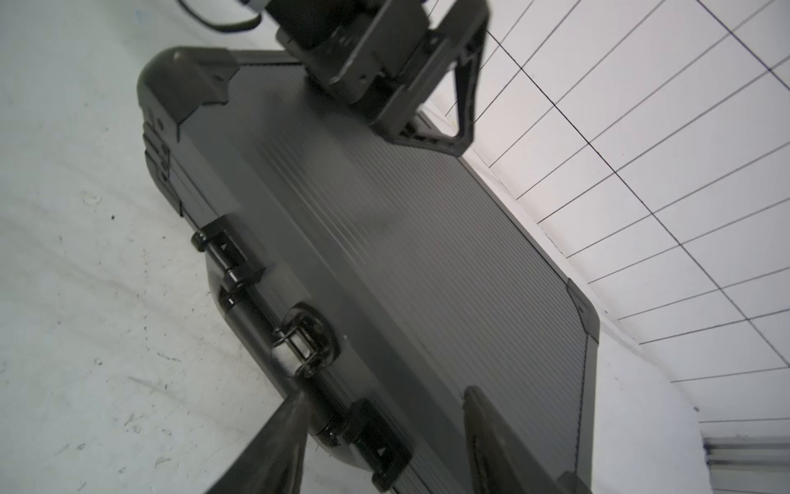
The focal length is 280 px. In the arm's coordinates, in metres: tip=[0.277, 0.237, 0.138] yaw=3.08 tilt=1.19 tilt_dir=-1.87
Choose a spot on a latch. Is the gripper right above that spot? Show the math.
Latch: at (376, 445)
Going straight down, the gripper lands at: (297, 440)
Offset right in the picture ≈ 0.022 m
Offset up in the picture ≈ -0.006 m
Picture right, in the arm's axes = (cos(yaw), sin(yaw)) = (cos(3.08), sin(3.08)) = (-0.998, 0.062)
Picture up, in the arm's axes = (-sin(yaw), cos(yaw)) = (-0.062, -0.998)
Move = offset right × picture right + offset up × picture up = 0.022 × (-0.998, 0.062) + (-0.006) × (-0.062, -0.998) = (-0.022, 0.007) m
Goal = tip + move = (0.277, 0.237) + (-0.022, 0.007) = (0.255, 0.244) m
Distance to move = √((-0.022)² + 0.007²) = 0.023 m
Lined up (within 0.02 m)? 0.023 ≥ 0.02, so no
